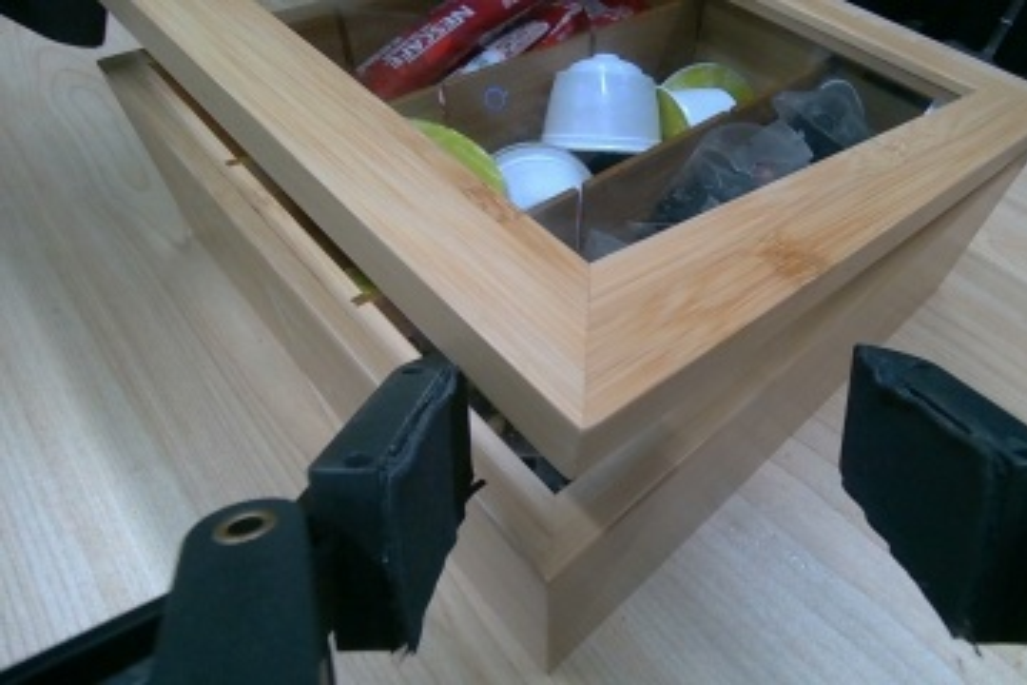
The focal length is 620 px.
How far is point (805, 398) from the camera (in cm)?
19.5
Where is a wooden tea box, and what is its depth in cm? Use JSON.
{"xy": [651, 355], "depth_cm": 8.8}
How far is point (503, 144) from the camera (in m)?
0.238
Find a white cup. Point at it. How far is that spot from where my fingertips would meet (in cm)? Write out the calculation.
Where the fingertips would meet: at (652, 390), depth ≈ 11.2 cm
White cup: at (603, 109), depth ≈ 22.0 cm
Forward = object depth - fingertip depth = 22.0 - 11.2 = 10.8 cm
Right of the fingertips ≈ -0.9 cm
Down from the fingertips ≈ -9.2 cm
Total distance = √(forward² + right² + down²) = √(10.8² + (-0.9)² + (-9.2)²) = 14.2 cm
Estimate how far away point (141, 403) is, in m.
0.205
